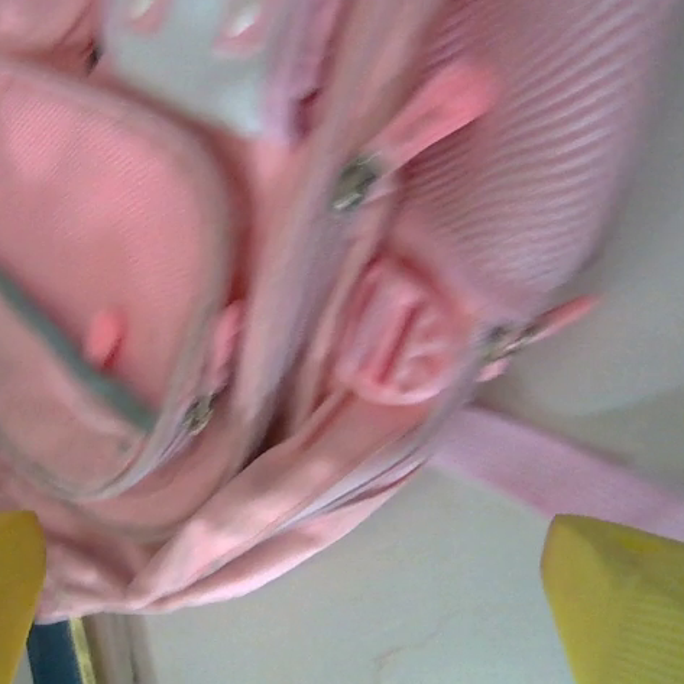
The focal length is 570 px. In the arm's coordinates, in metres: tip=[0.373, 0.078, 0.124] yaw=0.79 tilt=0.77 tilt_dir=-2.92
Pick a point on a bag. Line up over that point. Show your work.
Bag: at (242, 234)
Spot straight below the gripper: (509, 425)
Gap right in the picture ≈ -0.063 m
Gap up in the picture ≈ 0.058 m
Picture right, in the arm's axes = (cos(yaw), sin(yaw)) = (cos(0.79), sin(0.79)) = (0.704, 0.710)
Picture up, in the arm's axes = (-sin(yaw), cos(yaw)) = (-0.710, 0.704)
Move = gap right × picture right + gap up × picture up = -0.063 × (0.704, 0.710) + 0.058 × (-0.710, 0.704) = (-0.086, -0.004) m
Target = tip + move = (0.373, 0.078) + (-0.086, -0.004) = (0.287, 0.074) m
Length of the move = √((-0.086)² + (-0.004)²) = 0.086 m
Already lined up (within 0.02 m)? 0.086 ≥ 0.02, so no
